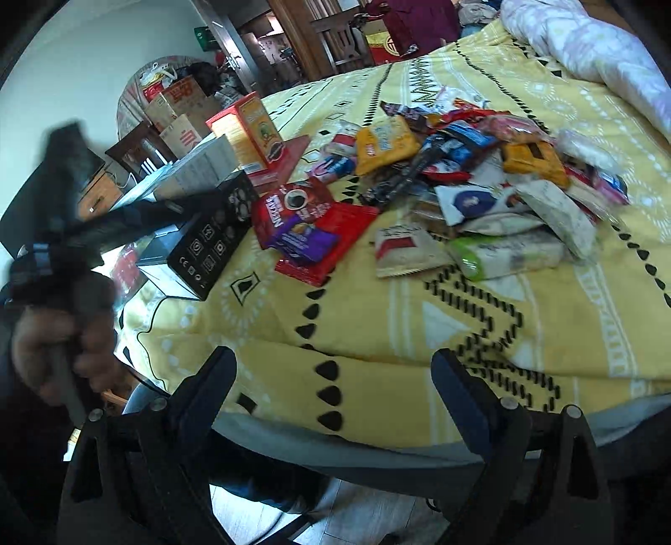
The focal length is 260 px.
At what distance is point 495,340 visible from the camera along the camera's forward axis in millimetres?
136

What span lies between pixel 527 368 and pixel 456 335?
5.6 centimetres

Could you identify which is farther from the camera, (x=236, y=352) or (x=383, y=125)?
(x=383, y=125)

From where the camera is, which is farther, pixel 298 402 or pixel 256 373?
pixel 256 373

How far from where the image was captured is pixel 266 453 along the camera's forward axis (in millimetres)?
162

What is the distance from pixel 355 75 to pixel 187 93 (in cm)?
133.0

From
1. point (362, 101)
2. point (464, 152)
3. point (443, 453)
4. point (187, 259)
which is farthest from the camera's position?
point (362, 101)

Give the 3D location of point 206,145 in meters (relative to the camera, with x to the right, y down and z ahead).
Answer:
(-0.174, -0.183, 0.287)

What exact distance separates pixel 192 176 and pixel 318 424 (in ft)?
0.980

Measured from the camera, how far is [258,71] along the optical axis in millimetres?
1821

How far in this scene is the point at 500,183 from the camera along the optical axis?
0.594ft

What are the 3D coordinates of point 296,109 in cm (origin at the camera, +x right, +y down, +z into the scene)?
(-11.7, -52.9, 67.2)

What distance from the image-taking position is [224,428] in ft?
0.608

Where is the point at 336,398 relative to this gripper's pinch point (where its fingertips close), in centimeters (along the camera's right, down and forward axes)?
(0.0, 4.3, 3.0)

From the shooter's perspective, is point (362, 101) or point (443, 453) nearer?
point (443, 453)

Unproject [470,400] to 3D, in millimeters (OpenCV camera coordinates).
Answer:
(45, 40, 70)

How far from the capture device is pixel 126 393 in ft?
3.046

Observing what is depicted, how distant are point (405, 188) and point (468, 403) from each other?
0.700 ft

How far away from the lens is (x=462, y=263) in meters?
0.174

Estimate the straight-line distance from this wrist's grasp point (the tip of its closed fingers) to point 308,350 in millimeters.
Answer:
59

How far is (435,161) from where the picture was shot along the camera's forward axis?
21.2cm

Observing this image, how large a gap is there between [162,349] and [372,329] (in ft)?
0.779

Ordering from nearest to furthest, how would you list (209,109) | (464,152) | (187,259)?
(464,152)
(187,259)
(209,109)

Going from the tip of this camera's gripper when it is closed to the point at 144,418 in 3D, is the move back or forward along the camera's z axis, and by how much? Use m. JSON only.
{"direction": "back", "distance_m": 0.074}

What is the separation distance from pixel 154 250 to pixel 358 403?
279 mm

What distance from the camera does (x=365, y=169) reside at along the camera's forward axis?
261 millimetres

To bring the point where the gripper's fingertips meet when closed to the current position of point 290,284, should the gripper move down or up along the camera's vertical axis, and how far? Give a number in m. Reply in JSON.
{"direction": "up", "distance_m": 0.032}
